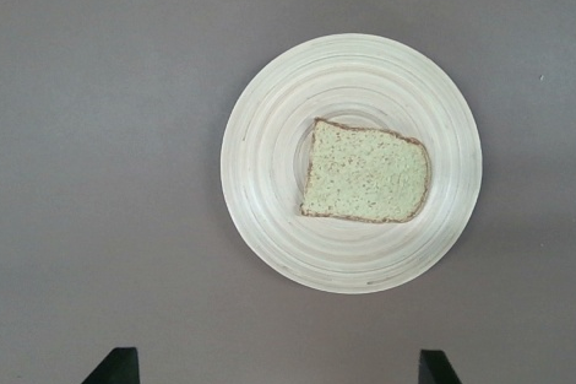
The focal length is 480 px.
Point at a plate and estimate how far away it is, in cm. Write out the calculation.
Location: (363, 81)
Edge pixels: (221, 163), (481, 163)
Span in pixels = 481 - 221 = 260 px
Real span: about 30.3 cm
Distance from the camera = focal length * real span / span in pixels = 480 * 30.3 / 260 = 55.9 cm
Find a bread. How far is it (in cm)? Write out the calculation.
Location: (369, 174)
Edge pixels: (309, 166), (428, 185)
Span in pixels = sqrt((428 - 309)^2 + (185 - 166)^2) = 121 px
Real span: about 14.2 cm
Distance from the camera = focal length * real span / span in pixels = 480 * 14.2 / 121 = 56.3 cm
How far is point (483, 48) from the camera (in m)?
0.571
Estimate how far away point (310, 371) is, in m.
0.634
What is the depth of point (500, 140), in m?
0.587
